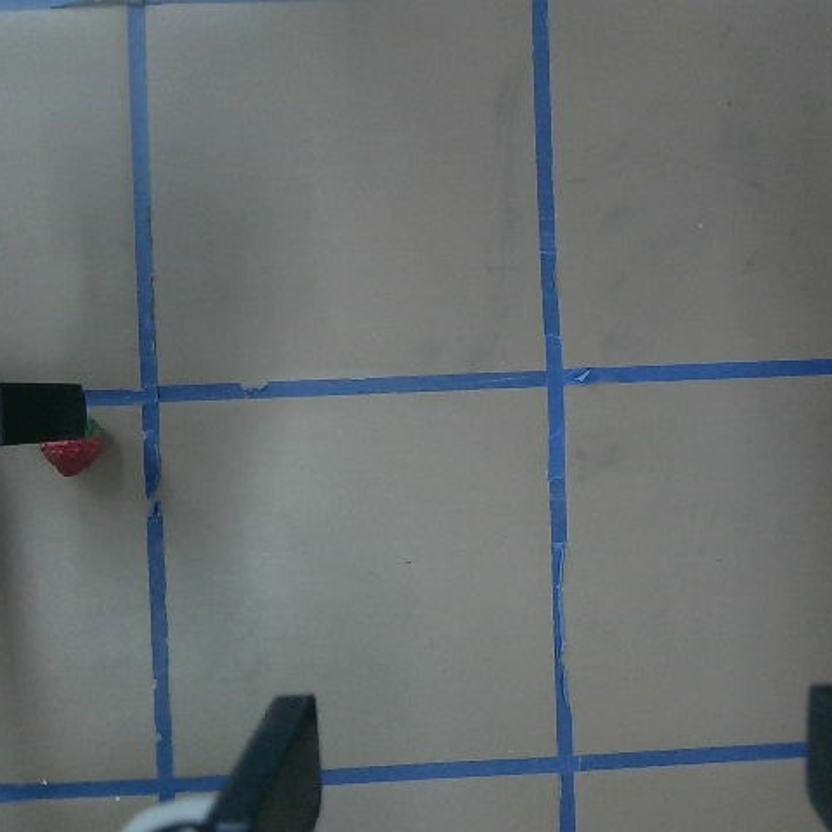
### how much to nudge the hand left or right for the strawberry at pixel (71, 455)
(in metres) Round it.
0.26 m to the left

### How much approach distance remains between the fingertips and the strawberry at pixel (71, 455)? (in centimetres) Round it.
30 cm

